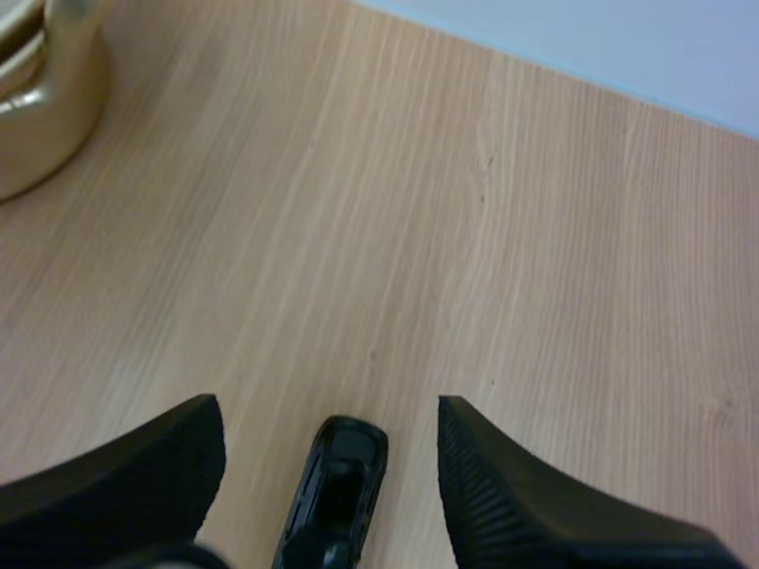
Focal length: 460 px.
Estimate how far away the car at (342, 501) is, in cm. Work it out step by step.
Real size ≈ 2.7 cm
Opposite edges: (297, 488), (372, 510)
Size in the image = √((372 − 297)² + (510 − 488)²) = 78 px
Depth = focal length × real size ÷ size in the image = 460 × 2.7 ÷ 78 = 15.9 cm
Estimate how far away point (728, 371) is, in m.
0.22
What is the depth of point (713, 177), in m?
0.26
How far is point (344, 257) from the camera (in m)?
0.20
